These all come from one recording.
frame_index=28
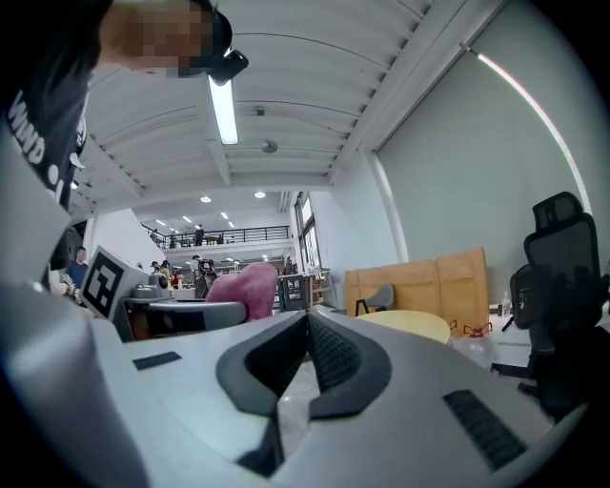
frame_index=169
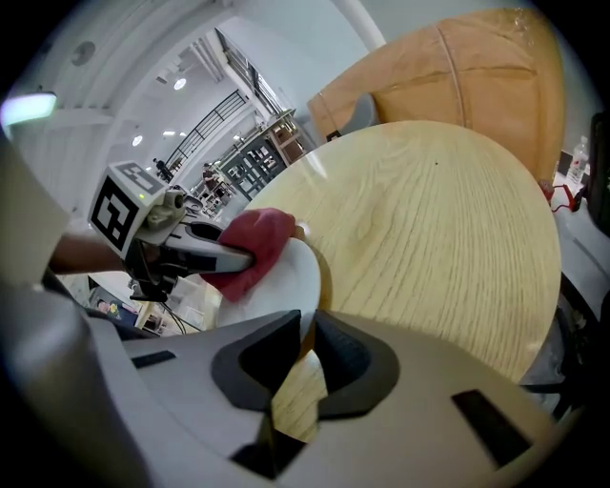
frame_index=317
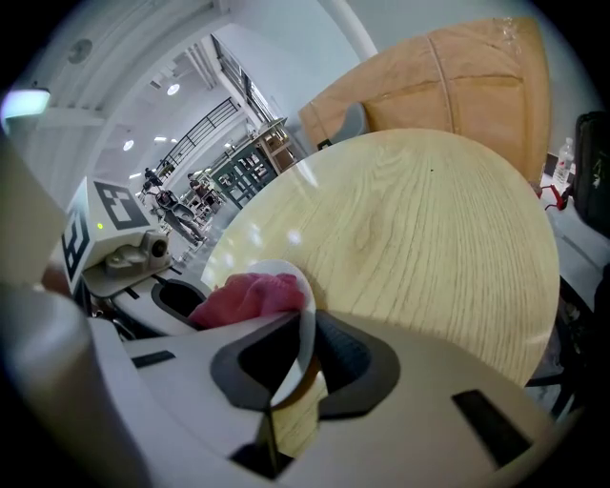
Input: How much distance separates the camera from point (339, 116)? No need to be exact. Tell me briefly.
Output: About 1.0 m from the camera.
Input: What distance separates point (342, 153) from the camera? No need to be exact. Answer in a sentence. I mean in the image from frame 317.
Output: I'd say 0.3 m.
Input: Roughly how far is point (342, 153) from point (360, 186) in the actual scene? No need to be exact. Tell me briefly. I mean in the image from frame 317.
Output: Around 0.2 m, point to point.
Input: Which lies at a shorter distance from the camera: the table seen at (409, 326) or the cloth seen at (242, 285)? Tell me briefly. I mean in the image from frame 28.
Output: The cloth, by the look of it.
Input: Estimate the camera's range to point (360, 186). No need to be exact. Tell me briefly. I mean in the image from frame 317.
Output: Somewhere near 0.2 m.
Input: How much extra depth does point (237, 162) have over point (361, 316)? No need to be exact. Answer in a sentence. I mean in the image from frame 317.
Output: I'd say 2.0 m.
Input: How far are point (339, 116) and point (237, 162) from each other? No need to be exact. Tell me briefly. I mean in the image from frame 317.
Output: ~1.8 m
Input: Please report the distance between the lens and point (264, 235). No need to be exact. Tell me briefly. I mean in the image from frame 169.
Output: 0.2 m, roughly.
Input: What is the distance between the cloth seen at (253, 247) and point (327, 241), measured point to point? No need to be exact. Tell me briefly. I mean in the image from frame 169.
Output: Roughly 0.1 m.
